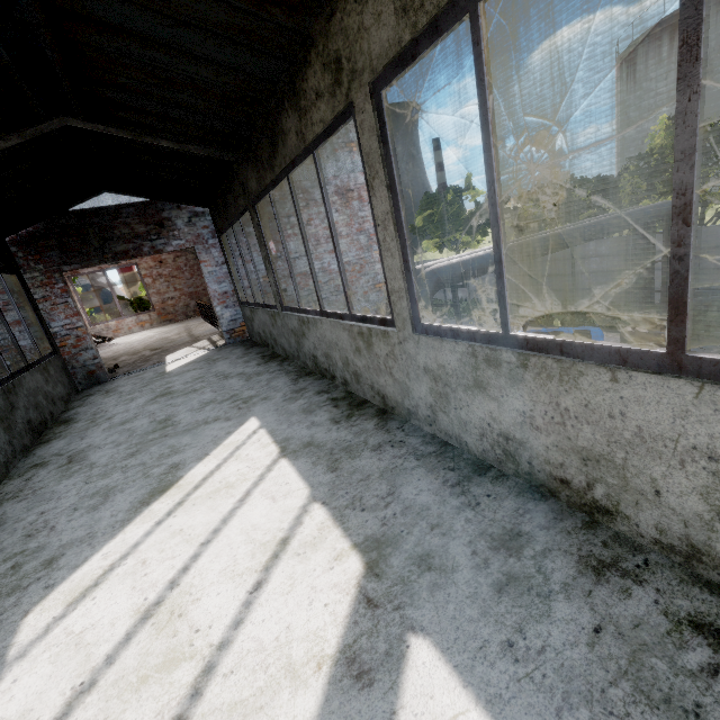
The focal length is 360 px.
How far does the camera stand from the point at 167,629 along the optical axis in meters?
1.67

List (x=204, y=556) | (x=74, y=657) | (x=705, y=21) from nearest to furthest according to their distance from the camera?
(x=705, y=21) < (x=74, y=657) < (x=204, y=556)

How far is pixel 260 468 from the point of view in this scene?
9.29ft

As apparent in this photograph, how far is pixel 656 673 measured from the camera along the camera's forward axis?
44.9 inches

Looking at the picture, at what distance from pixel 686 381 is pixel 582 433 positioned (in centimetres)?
50

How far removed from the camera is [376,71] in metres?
2.01

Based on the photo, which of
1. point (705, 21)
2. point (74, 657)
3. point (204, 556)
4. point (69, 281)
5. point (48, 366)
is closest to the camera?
point (705, 21)

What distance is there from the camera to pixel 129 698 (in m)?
1.41

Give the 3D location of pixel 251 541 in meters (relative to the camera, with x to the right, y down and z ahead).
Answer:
(-0.63, 1.05, 2.09)

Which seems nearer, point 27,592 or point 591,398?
point 591,398

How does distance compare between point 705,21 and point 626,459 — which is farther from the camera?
point 626,459

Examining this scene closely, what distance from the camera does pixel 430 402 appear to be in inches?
104

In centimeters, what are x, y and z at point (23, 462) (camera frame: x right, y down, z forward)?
(-379, 116, 405)

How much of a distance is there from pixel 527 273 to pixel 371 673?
86.6ft

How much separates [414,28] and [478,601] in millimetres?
2577

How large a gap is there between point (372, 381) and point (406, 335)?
0.88m

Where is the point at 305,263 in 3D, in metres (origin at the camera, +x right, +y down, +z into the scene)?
(-1.34, -2.36, 8.84)

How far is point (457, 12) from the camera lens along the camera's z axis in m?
1.52

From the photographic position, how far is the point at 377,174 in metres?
2.31

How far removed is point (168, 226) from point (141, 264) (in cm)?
1035

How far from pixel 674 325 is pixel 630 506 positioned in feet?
2.70

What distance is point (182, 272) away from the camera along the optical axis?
1666cm

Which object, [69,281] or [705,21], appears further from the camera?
[69,281]
